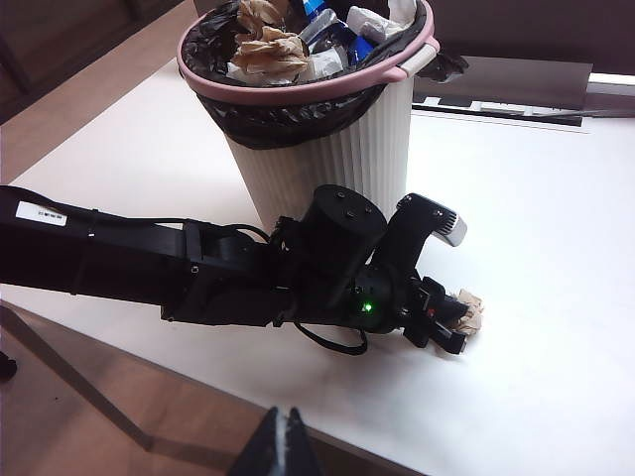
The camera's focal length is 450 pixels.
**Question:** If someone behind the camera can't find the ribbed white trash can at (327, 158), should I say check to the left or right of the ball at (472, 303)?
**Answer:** Left

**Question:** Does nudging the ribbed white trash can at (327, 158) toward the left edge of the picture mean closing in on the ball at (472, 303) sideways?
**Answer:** No

